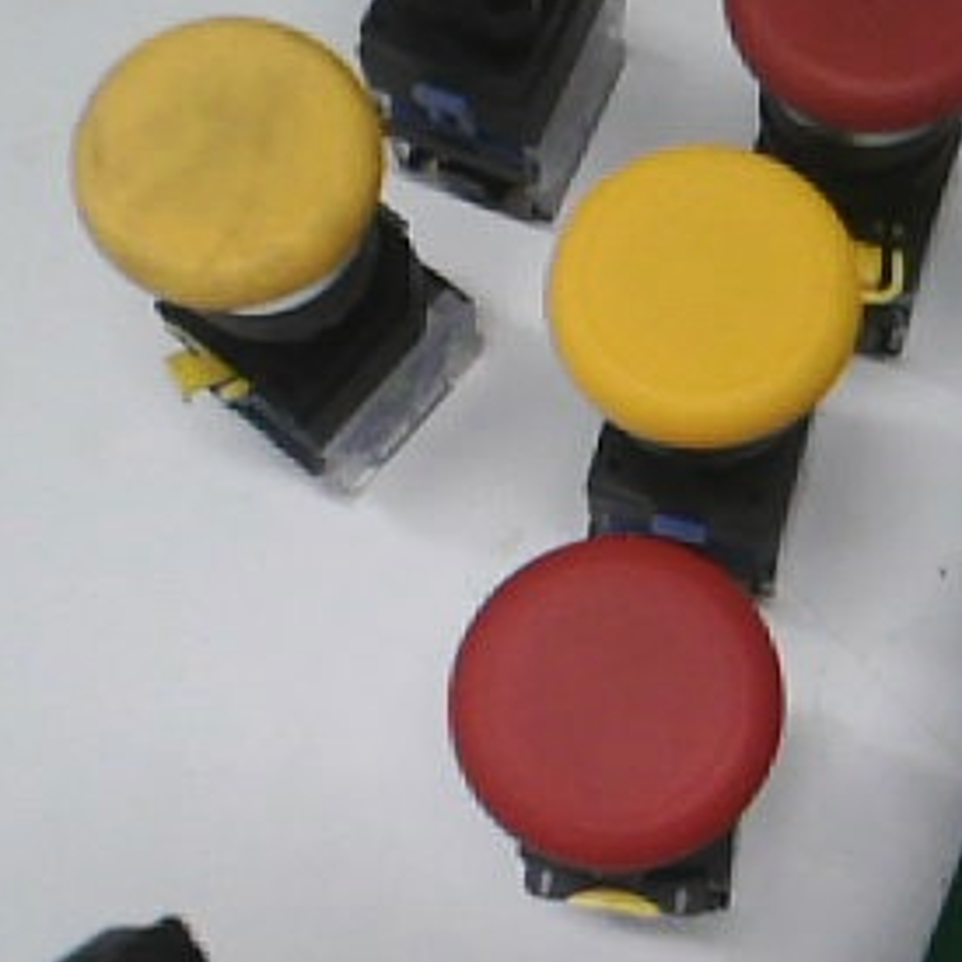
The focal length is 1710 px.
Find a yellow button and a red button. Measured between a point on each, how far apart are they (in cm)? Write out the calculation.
Yellow button: at (229, 141), depth ≈ 21.0 cm
Red button: at (617, 683), depth ≈ 19.2 cm
Gap in the image plane ≈ 8.1 cm
Depth gap = 21.0 − 19.2 = 1.8 cm
Straight-line distance = √(gap in the image plane² + depth gap²) = √(8.1² + 1.8²) = 8.3 cm
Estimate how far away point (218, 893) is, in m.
0.262
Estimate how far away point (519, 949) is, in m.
0.259
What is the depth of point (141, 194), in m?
0.209
